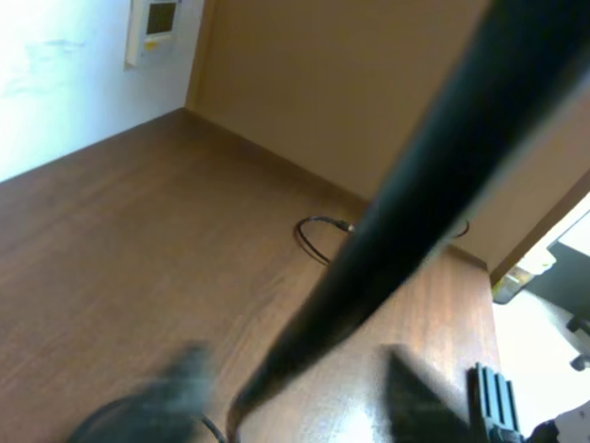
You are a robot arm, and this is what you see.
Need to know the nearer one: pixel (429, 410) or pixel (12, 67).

Pixel (429, 410).

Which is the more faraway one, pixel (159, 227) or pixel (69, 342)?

Pixel (159, 227).

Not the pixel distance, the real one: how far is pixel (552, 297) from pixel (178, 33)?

273.9 cm.

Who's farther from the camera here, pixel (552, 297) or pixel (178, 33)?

Pixel (552, 297).

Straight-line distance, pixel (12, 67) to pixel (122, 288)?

31.4 cm.

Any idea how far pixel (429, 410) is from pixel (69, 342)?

46.3 cm.

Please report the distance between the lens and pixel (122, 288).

51.0 cm.

